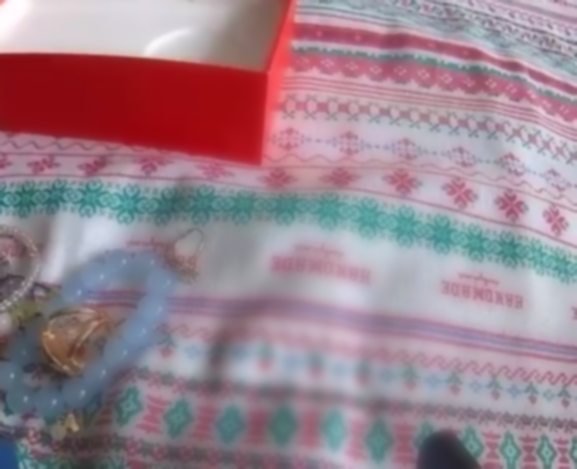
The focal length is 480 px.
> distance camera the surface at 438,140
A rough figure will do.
Somewhere near 24 centimeters.
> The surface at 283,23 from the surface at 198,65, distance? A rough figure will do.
Best guess: 5 centimeters.
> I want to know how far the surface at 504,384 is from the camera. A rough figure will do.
The camera is 18 centimeters from the surface at 504,384.
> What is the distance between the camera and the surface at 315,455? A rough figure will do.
About 14 centimeters from the camera.
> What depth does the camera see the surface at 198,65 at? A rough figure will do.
About 18 centimeters.
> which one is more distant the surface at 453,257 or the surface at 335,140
Probably the surface at 335,140.
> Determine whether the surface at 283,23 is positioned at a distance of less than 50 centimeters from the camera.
Yes.
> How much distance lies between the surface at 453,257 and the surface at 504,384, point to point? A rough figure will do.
It comes to 6 centimeters.
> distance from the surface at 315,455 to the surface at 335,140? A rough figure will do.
15 centimeters or so.
